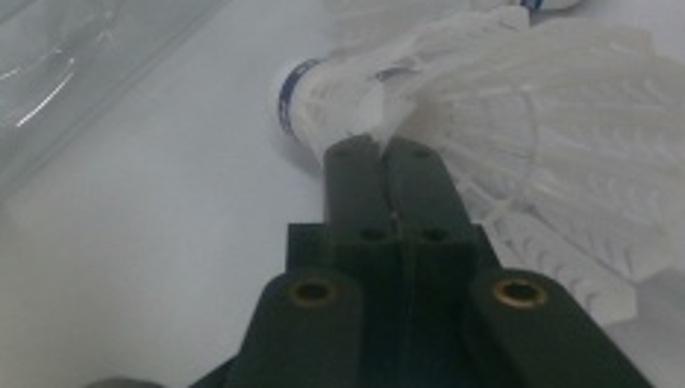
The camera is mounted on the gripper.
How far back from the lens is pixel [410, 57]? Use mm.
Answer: 143 millimetres
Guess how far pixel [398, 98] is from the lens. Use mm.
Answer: 126 millimetres
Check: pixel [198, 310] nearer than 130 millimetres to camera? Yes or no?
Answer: no
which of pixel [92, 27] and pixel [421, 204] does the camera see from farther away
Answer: pixel [92, 27]
